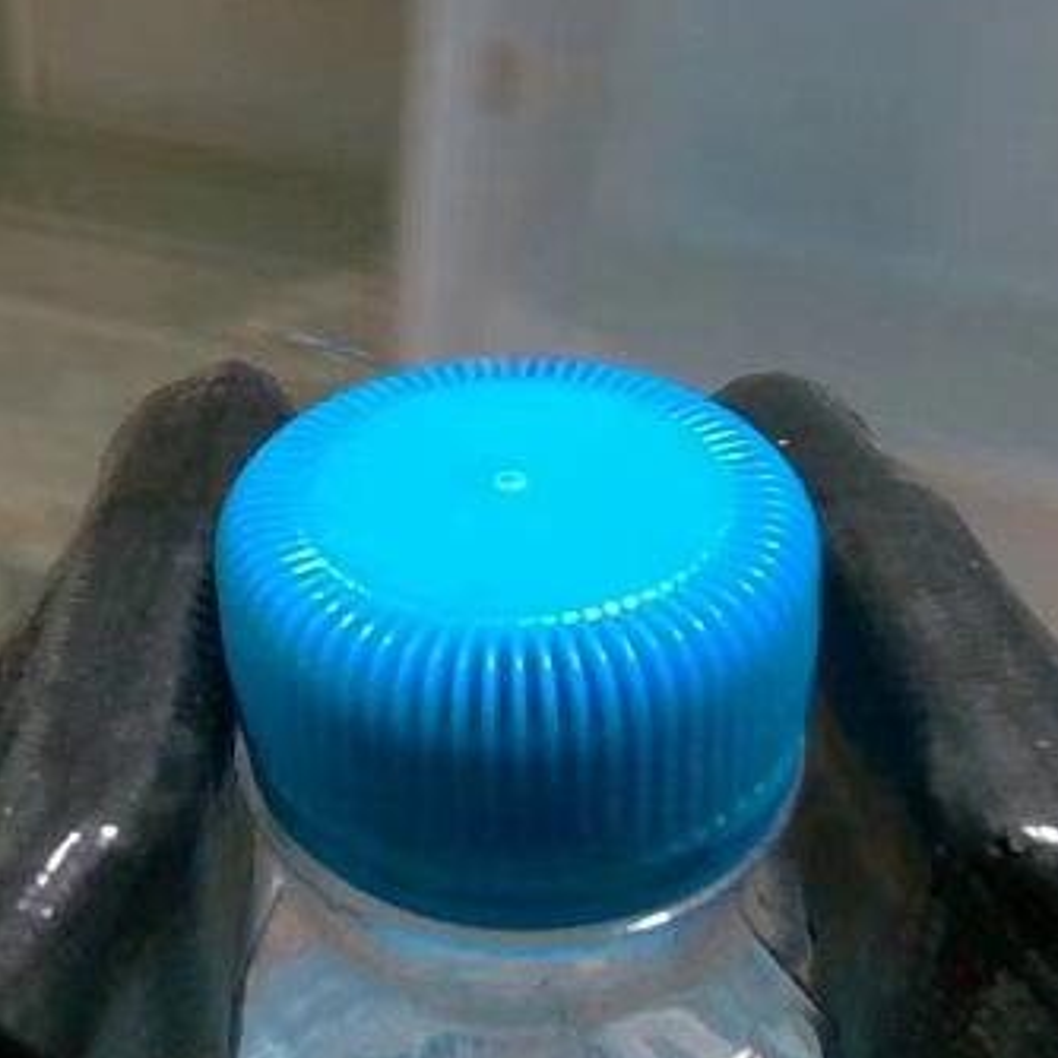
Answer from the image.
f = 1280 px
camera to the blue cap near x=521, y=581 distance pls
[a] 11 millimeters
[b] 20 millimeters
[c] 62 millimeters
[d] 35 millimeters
[c] 62 millimeters
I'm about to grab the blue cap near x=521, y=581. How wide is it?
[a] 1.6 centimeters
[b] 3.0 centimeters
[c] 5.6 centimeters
[b] 3.0 centimeters
